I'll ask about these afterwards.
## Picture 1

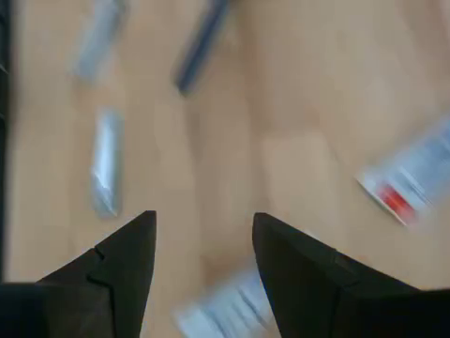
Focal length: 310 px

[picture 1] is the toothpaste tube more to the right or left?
Right
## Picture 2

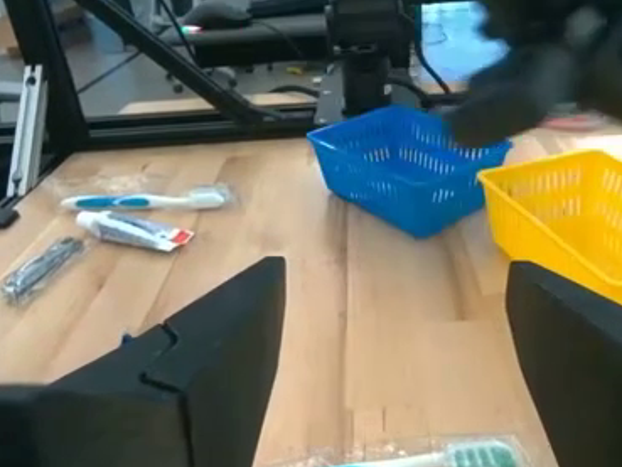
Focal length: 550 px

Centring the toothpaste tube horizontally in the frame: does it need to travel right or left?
Right
